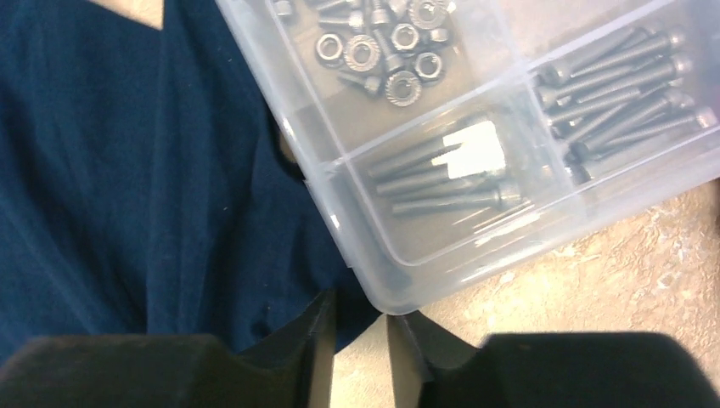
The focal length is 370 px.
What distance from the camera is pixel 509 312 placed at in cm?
15.1

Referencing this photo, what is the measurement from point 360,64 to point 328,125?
0.025 meters

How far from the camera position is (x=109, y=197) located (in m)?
0.151

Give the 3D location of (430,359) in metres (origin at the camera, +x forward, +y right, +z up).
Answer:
(0.070, 0.012, -0.029)

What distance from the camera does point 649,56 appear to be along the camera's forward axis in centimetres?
12.8

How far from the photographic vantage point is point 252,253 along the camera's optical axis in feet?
0.493

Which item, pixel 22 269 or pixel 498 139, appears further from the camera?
pixel 22 269

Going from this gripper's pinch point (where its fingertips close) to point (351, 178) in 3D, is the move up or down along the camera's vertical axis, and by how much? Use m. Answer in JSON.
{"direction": "up", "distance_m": 0.047}

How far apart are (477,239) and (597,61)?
0.076 meters

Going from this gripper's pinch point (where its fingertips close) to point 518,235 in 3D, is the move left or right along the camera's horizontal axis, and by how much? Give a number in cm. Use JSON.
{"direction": "right", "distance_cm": 5.8}

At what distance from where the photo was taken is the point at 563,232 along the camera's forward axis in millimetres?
134

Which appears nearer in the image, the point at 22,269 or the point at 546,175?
the point at 546,175

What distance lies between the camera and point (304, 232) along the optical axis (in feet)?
0.492

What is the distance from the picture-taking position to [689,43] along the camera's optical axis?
0.415ft

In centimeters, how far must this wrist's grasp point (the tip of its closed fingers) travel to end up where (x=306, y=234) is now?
3.4

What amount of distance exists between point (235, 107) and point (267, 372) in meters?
0.119

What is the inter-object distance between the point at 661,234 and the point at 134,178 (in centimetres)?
21.1

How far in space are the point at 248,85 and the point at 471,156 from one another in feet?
0.292

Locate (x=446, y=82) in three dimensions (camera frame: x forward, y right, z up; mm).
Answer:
(133, 29, 46)

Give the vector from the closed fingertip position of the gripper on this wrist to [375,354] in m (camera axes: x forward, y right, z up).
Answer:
(0.012, 0.006, -0.027)

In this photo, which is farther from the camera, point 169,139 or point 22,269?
point 22,269

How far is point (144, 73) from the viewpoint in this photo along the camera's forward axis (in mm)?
146

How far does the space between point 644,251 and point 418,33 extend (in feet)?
0.394

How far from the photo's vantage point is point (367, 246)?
0.128 meters

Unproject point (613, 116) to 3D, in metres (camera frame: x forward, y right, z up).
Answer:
(0.132, 0.090, 0.033)
